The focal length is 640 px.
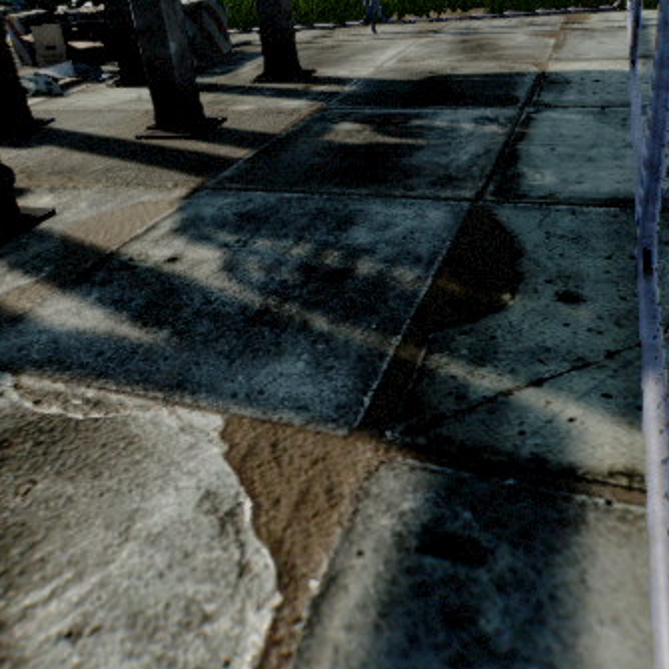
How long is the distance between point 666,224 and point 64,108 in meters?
6.57

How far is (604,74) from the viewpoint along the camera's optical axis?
5.80 m

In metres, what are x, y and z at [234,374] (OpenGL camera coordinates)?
(-0.38, -0.13, -2.49)

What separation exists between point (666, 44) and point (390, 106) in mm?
3743

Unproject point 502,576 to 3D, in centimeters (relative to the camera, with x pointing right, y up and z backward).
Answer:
(41, -57, -168)

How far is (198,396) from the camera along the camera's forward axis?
94.4 inches

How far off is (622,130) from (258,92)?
3934 millimetres

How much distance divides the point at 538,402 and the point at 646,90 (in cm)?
427

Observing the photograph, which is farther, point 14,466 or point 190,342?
point 190,342

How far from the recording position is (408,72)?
22.4 feet

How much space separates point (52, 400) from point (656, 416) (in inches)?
80.8

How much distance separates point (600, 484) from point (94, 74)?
8.65 m

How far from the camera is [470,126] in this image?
4843 mm

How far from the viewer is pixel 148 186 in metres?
4.44

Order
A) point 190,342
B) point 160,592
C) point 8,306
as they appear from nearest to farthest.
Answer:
point 160,592 → point 190,342 → point 8,306

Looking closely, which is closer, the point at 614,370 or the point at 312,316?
the point at 614,370

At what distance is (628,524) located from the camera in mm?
1761

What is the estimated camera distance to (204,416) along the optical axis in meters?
2.30

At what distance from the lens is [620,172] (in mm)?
3737

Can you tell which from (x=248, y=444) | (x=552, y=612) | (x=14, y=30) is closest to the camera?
(x=552, y=612)

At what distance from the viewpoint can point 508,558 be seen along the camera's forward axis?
5.64ft

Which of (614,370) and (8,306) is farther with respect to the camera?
(8,306)

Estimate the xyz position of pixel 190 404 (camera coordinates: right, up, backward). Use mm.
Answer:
(-517, -231, -2365)
